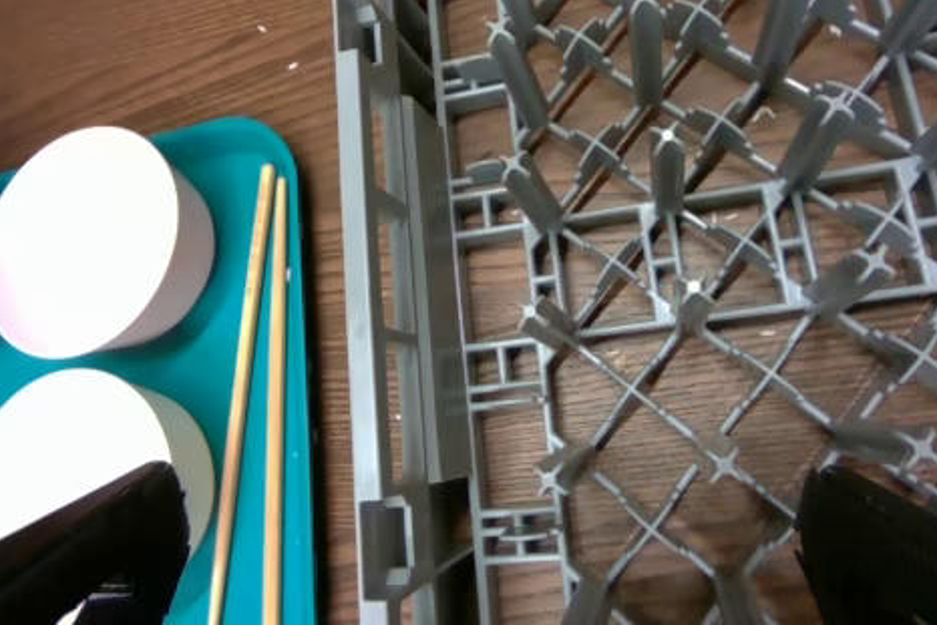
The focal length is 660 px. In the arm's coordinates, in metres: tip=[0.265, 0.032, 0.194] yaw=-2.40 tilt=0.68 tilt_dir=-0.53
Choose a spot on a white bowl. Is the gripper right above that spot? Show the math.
White bowl: at (99, 234)
Spot straight below the gripper: (600, 435)
Error right in the picture ≈ -0.266 m
Error up in the picture ≈ 0.102 m
Picture right, in the arm's axes = (cos(yaw), sin(yaw)) = (cos(-2.40), sin(-2.40)) = (-0.737, -0.675)
Picture up, in the arm's axes = (-sin(yaw), cos(yaw)) = (0.675, -0.737)
Move = error right · picture right + error up · picture up = -0.266 · (-0.737, -0.675) + 0.102 · (0.675, -0.737) = (0.265, 0.104) m
Target = tip + move = (0.265, 0.032) + (0.265, 0.104) = (0.530, 0.136) m
Distance to move = √(0.265² + 0.104²) = 0.285 m
Lined up (within 0.02 m)? 0.285 ≥ 0.02, so no
